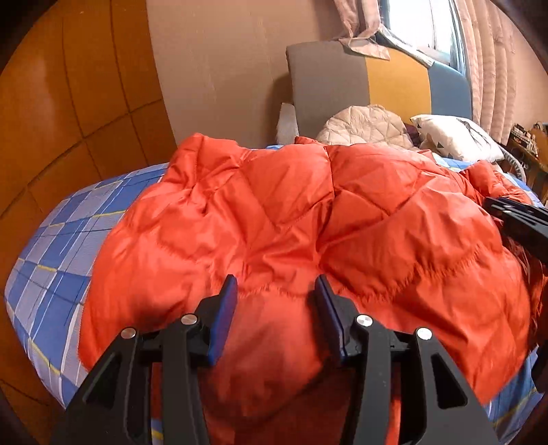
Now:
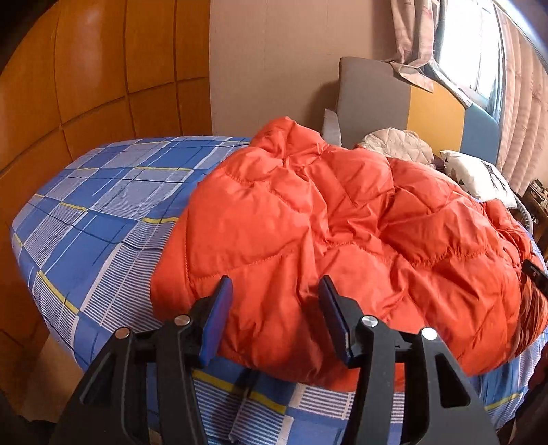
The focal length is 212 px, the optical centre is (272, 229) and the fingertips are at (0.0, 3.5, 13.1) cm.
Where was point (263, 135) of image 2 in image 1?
[172, 163]
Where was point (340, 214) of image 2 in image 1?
[255, 248]
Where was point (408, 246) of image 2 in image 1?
[355, 276]
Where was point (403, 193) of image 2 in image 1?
[345, 197]
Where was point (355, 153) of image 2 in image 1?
[278, 156]
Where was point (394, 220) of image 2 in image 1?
[336, 238]
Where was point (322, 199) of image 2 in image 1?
[234, 231]
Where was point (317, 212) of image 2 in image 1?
[223, 252]
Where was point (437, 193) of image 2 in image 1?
[395, 185]
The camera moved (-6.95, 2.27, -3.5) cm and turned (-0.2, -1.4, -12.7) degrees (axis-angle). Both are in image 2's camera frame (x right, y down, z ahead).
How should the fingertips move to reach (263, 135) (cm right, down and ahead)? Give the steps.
In image 1: (172, 163)
Lens distortion: too large to triangulate
Estimated depth ≈ 22.3 cm
Right of the camera ≈ -1.0 cm
Down from the camera ≈ -10.6 cm
From the fingertips = (right, down, depth) - fingertips = (-1.0, -10.6, 22.3) - (0.0, 3.5, 13.1) = (-1.0, -14.1, 9.2) cm
Is that point where the fingertips would close? no
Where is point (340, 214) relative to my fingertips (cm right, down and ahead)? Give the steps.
In image 1: (255, 248)
Lens distortion: small
With the camera's turn undone = (255, 248) rotated by (0.2, 1.4, 12.7) degrees = (256, 244)
Parallax in x = 256 - 340 = -84 px
Pixels from centre = 256 - 272 = -16 px
Depth = (focal length × move right - pixels from centre × move ahead) / parallax = (212 × (-6.95) - (-16) × (-3.5)) / (-84) = (-1473.4 - 56) / (-84) = -1529.4 / (-84) = 18.2 cm
Right of the camera ≈ 6.1 cm
Down from the camera ≈ -1.3 cm
From the fingertips = (right, down, depth) - fingertips = (6.1, -1.3, 18.2) - (0.0, 3.5, 13.1) = (6.1, -4.8, 5.1) cm
Is that point where the fingertips would close? no
